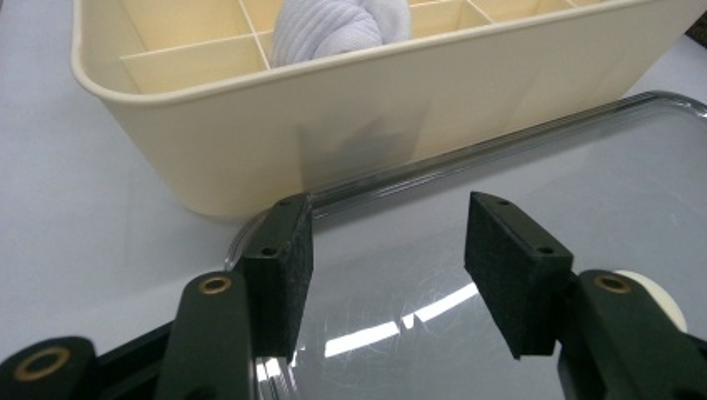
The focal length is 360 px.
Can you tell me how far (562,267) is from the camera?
0.071m

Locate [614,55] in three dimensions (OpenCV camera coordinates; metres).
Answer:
(0.128, -0.071, 0.177)

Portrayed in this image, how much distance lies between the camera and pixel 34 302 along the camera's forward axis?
14.1 centimetres

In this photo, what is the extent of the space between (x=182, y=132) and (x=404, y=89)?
3.11 inches

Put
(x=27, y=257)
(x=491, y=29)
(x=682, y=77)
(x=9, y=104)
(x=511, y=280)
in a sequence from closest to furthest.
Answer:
(x=511, y=280), (x=491, y=29), (x=27, y=257), (x=9, y=104), (x=682, y=77)

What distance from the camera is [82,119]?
0.642 ft

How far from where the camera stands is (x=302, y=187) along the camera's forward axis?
163 mm

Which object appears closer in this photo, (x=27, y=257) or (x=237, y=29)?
(x=27, y=257)

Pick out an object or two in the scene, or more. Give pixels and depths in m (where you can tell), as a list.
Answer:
- clear lid [582,157]
- cream box [334,125]: 0.138 m

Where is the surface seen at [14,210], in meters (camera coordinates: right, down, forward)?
(-0.154, 0.005, 0.163)

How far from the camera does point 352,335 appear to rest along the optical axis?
14.0 cm

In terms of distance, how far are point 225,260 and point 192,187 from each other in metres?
0.034

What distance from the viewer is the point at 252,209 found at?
16.3 cm

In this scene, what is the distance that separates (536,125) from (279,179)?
0.490 feet

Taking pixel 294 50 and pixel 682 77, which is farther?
pixel 682 77

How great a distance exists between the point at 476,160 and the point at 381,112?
0.076 meters

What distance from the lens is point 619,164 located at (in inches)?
7.85

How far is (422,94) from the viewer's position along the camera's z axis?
0.470ft
